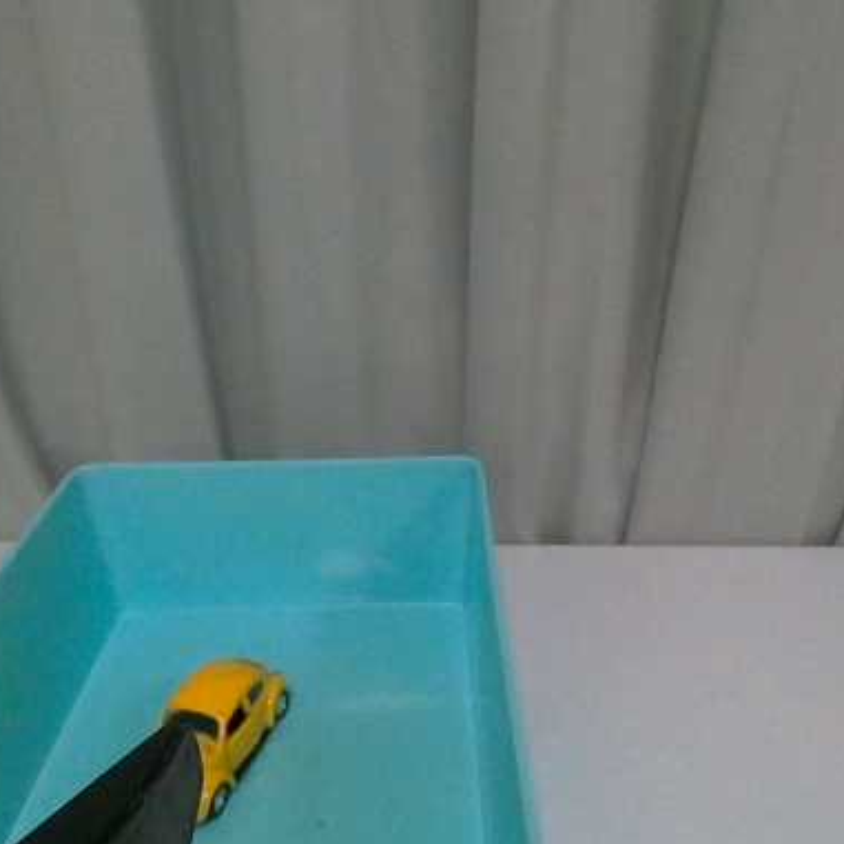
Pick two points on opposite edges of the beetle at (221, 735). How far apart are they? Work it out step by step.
Actual span ≈ 4.8 cm
Endpoints: (169, 700), (253, 757)
Apparent span = sqrt((253 - 169)^2 + (757 - 700)^2) = 102 px
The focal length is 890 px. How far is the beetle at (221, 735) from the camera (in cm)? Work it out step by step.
Distance = focal length * actual span / apparent span = 890 * 4.8 / 102 = 41.9 cm
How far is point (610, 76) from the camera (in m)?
0.421
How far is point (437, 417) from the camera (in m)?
0.531
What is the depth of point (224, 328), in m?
0.508
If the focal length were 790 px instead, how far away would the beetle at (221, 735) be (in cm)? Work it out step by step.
Distance = focal length * actual span / apparent span = 790 * 4.8 / 102 = 37.2 cm
